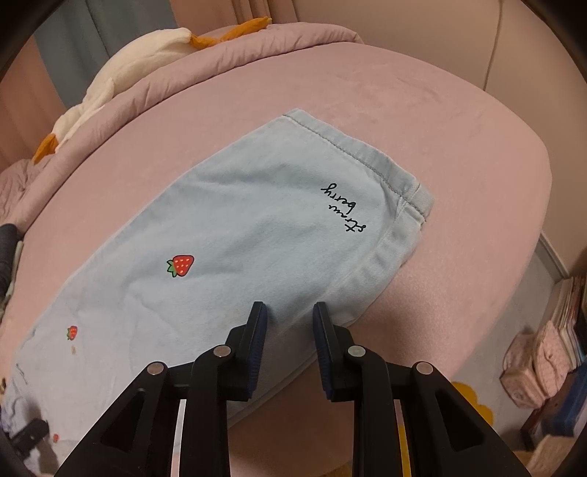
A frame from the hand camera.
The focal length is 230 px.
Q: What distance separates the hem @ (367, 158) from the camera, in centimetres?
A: 13.7 centimetres
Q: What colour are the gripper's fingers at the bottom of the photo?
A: The gripper's fingers are black.
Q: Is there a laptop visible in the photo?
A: No, there is not.
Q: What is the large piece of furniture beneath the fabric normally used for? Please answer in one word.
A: Sleeping
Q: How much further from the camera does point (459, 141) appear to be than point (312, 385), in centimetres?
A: 7.5 centimetres
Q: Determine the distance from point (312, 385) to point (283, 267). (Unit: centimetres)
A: 6.7 centimetres
